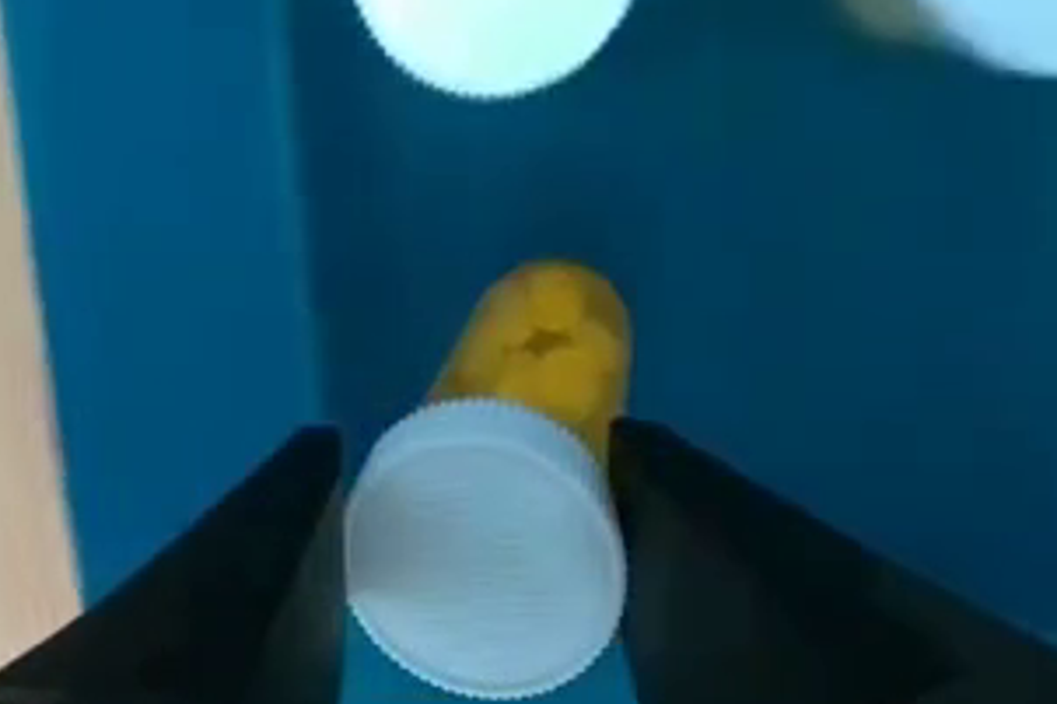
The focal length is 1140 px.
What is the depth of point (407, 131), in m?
0.17
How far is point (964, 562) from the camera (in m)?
0.17
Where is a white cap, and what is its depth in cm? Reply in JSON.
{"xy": [477, 527], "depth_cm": 9.7}
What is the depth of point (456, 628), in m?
0.10
